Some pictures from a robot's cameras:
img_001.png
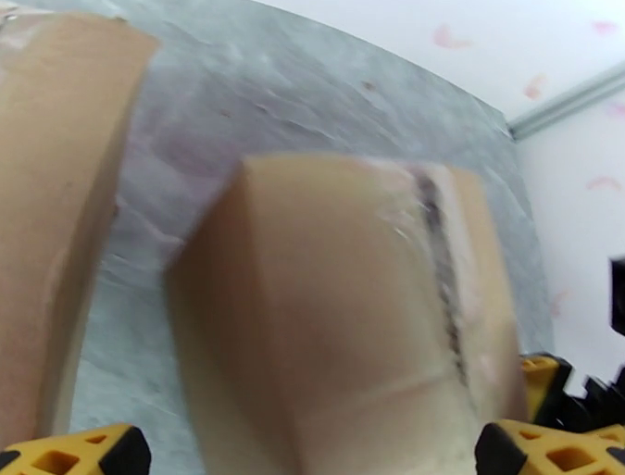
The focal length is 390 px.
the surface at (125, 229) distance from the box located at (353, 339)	19.8 cm
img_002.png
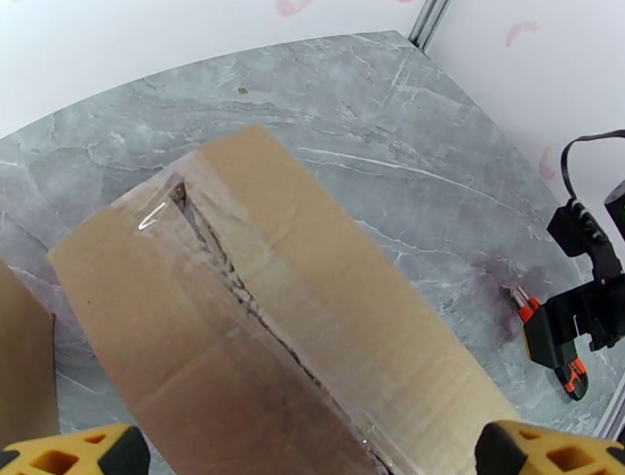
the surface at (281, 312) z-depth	15.0 cm
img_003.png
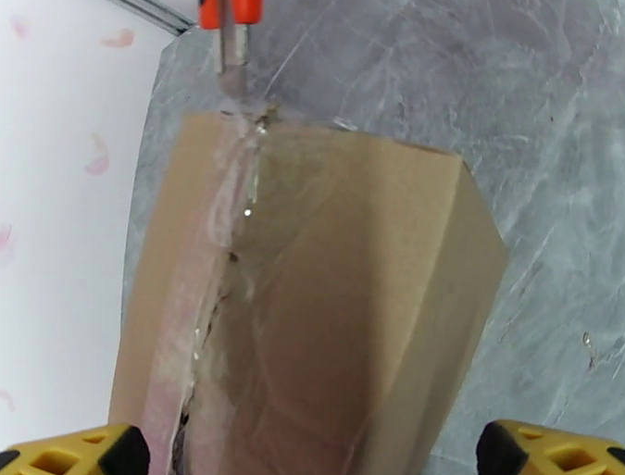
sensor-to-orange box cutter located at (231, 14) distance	14.2 cm
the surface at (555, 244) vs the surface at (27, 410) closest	The surface at (555, 244)
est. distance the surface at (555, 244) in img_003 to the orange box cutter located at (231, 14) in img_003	22.5 cm
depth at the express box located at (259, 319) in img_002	14.7 cm
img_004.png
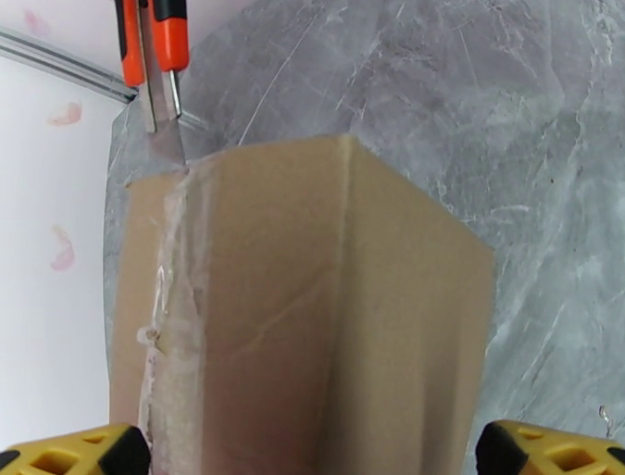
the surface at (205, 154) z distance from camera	41.3 cm
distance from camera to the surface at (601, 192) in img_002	50.7 cm
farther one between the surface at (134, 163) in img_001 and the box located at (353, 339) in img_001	The surface at (134, 163) in img_001
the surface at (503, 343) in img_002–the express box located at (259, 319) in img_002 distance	32.6 cm
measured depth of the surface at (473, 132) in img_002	53.9 cm
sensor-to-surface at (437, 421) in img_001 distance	12.0 cm
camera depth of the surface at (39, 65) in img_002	32.4 cm
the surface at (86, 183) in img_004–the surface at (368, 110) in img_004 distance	45.9 cm
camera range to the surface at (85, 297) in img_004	47.9 cm
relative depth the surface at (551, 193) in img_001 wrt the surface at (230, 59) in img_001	29.3 cm
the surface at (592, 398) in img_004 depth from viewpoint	17.2 cm
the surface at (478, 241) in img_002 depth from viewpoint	43.1 cm
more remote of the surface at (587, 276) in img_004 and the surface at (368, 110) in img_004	The surface at (368, 110) in img_004
